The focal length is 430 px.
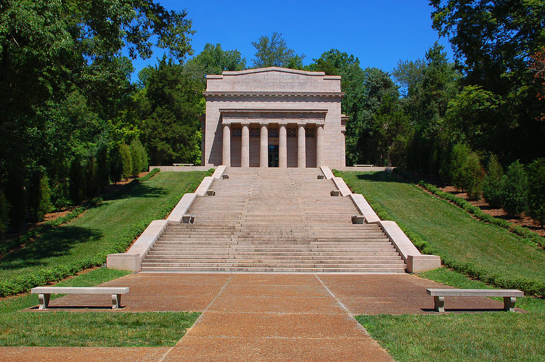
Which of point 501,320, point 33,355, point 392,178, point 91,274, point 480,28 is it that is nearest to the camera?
point 33,355

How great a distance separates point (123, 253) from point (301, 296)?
27.3 feet

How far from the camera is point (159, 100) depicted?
5434 cm

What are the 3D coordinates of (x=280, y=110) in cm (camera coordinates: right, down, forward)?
(79, -678, 4150)

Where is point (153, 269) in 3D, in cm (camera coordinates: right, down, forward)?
(-434, 323, 1575)

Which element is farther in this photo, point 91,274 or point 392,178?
point 392,178

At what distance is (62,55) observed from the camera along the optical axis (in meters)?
17.0

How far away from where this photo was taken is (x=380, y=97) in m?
64.4

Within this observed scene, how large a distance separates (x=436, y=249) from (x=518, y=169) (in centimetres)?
1030

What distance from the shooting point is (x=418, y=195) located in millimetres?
29359

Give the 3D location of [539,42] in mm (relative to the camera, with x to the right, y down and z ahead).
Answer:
(14333, -7451, 23156)

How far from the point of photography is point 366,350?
6184 millimetres

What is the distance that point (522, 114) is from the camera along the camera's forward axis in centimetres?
2705

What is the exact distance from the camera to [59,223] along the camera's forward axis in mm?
22984

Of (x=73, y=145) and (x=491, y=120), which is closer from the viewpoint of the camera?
(x=491, y=120)

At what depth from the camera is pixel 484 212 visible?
24891 millimetres

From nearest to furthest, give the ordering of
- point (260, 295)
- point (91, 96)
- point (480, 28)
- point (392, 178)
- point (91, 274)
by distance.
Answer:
point (260, 295), point (91, 274), point (91, 96), point (480, 28), point (392, 178)

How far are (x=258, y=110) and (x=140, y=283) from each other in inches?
1208

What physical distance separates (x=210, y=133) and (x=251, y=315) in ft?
124

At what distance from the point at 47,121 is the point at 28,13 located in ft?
64.0

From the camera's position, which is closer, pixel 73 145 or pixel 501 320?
pixel 501 320

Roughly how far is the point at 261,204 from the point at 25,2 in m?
14.6

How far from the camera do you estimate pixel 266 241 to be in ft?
59.8
